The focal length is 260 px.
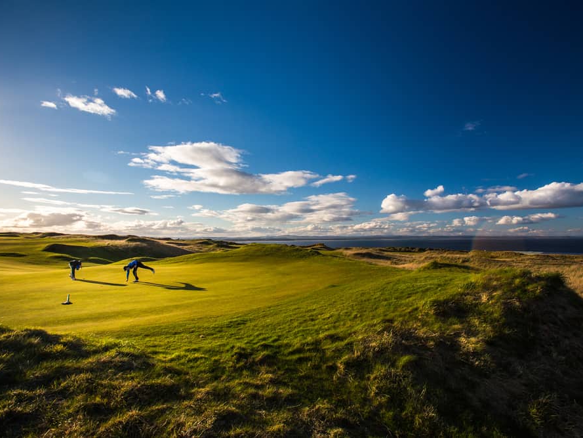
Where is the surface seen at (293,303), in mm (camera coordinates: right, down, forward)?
(129, 4312, 13168)

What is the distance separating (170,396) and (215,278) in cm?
1791

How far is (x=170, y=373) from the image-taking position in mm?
6349

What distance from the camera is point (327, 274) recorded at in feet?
75.2

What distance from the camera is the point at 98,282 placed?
2078 cm

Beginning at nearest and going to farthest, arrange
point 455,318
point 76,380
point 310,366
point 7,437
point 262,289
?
1. point 7,437
2. point 76,380
3. point 310,366
4. point 455,318
5. point 262,289

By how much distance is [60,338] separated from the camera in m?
7.24

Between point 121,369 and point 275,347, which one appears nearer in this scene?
point 121,369

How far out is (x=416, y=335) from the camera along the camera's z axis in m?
8.06

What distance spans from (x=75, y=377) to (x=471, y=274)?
16278 millimetres

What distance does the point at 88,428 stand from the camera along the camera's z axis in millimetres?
4487

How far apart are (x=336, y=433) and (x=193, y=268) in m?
28.4

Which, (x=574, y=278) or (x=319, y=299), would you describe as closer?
(x=319, y=299)

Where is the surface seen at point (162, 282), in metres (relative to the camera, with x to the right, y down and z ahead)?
(-10.13, 5.06, 21.04)

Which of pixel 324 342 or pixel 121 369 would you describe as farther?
pixel 324 342

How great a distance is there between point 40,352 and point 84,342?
41.5 inches

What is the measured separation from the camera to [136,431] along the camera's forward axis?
458 centimetres

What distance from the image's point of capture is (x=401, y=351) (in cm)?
733

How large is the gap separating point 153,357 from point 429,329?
837 cm

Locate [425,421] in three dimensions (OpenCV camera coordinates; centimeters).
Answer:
(278, 419, 530)

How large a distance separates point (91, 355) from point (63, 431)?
2665mm

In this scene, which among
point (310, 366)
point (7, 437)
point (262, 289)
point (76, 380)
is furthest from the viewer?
point (262, 289)

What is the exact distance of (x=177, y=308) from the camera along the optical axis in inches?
499
